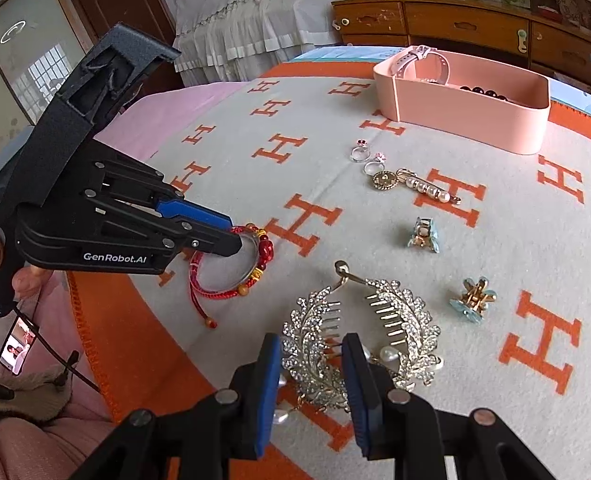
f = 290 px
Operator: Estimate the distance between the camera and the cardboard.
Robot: Not visible
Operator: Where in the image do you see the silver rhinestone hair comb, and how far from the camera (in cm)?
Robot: (x=404, y=318), 12.7 cm
